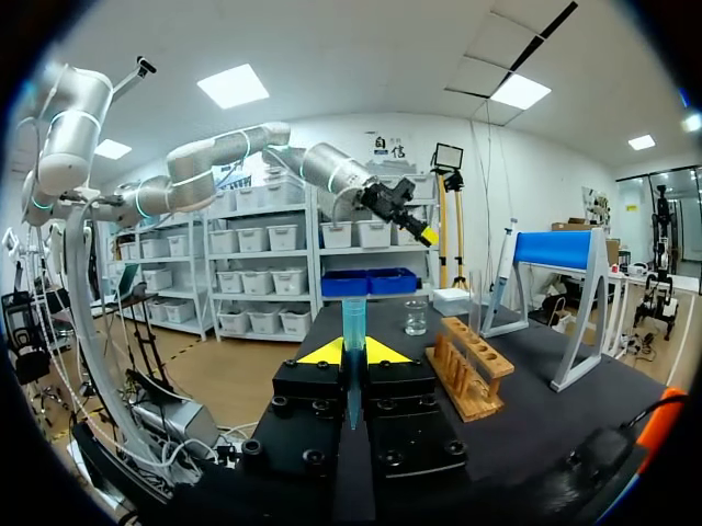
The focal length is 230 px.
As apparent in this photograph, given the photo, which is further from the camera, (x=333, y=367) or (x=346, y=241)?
(x=346, y=241)

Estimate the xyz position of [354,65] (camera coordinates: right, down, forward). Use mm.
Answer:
(-6, -1735, 1581)

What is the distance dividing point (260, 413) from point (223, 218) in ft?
6.596

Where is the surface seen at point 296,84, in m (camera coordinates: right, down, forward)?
(-0.589, -1.713, 1.804)

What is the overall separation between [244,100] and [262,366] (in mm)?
2655

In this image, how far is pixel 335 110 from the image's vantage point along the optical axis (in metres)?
2.391

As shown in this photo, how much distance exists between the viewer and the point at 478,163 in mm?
2486

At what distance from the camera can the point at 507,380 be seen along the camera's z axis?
1.012 feet

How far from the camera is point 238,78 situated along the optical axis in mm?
1480

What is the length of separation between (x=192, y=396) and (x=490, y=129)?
432.1 centimetres

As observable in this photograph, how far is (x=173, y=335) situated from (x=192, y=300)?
1.837 feet

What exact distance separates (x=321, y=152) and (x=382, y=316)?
0.556m

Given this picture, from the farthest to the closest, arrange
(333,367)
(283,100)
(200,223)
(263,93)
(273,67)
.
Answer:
(200,223)
(283,100)
(263,93)
(273,67)
(333,367)

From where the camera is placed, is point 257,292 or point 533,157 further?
point 533,157

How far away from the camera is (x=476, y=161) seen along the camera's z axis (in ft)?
8.153

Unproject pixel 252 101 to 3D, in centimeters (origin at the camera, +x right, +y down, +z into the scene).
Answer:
(-112.9, -169.7, 194.6)

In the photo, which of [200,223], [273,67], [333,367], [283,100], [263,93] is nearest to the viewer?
[333,367]

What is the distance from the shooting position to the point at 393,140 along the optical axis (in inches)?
98.24

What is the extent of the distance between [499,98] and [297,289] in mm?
3060

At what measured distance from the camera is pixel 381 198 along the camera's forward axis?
0.499 metres

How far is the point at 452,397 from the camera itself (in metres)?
0.295

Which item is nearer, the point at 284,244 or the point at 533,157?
the point at 284,244

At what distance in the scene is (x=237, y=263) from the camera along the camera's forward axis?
8.328ft
